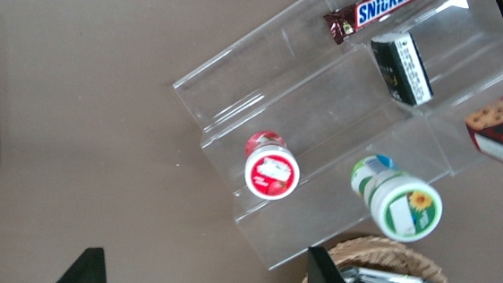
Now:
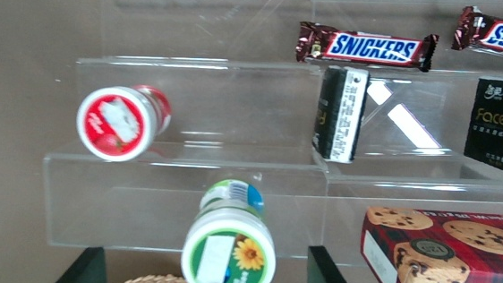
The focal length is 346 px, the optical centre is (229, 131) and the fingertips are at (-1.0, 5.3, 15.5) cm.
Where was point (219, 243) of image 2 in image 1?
[398, 205]
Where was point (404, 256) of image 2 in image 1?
out of view
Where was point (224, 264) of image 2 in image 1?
[408, 215]
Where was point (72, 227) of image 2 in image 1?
[278, 250]
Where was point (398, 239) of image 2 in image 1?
out of view
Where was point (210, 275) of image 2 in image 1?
[404, 225]
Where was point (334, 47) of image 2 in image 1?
[360, 19]
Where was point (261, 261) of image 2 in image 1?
[429, 199]
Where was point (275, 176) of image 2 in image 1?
[387, 139]
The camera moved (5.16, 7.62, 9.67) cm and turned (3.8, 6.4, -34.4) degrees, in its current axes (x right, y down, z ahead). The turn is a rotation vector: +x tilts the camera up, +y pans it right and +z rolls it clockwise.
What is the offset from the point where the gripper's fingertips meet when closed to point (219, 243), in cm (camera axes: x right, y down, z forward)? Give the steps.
Match in image 1: (398, 205)
Lens distortion: small
Corrected for the turn = (398, 205) rotated by (-3.8, -6.4, 34.4) degrees = (282, 296)
Parallax in x = 282 - 219 = 63 px
Pixels from centre = 282 - 229 = 53 px
Depth = (focal length * move right - pixels from centre * move ahead) / parallax = (346 * 5.16 - 53 * 9.67) / 63 = (1785.36 - 512.51) / 63 = 1272.85 / 63 = 20.2 cm
Right of the camera = (x - centre x) * depth / focal length = (219 - 229) * 20.2 / 346 = -0.6 cm
Down from the camera = (y - centre y) * depth / focal length = (243 - 131) * 20.2 / 346 = 6.5 cm
From the fingertips = (right, down, depth) - fingertips = (-0.6, 6.5, 20.2) - (-1.0, 5.3, 15.5) = (0.4, 1.2, 4.7) cm
Would closing now pinch that exact spot? no
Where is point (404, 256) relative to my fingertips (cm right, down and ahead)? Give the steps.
Match in image 1: out of view, so can't triangulate
Depth by eye: about 20.8 cm
Right of the camera: about 10.7 cm
Down from the camera: about 7.6 cm
From the fingertips = (right, down, depth) - fingertips = (10.7, 7.6, 20.8) - (-1.0, 5.3, 15.5) = (11.7, 2.3, 5.3) cm
Would closing now pinch that exact spot? no
